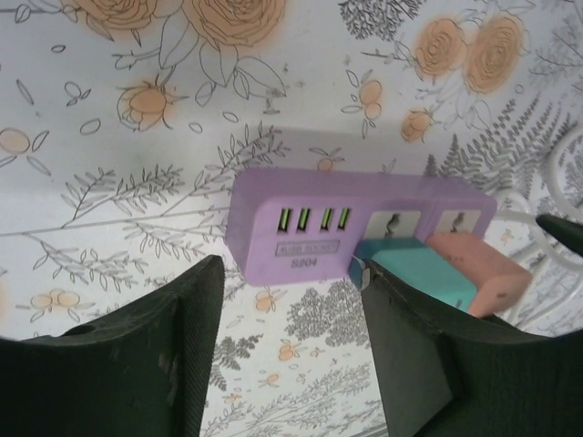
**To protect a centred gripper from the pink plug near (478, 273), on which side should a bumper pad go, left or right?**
right

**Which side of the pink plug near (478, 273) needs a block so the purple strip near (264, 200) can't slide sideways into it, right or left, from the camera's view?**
left

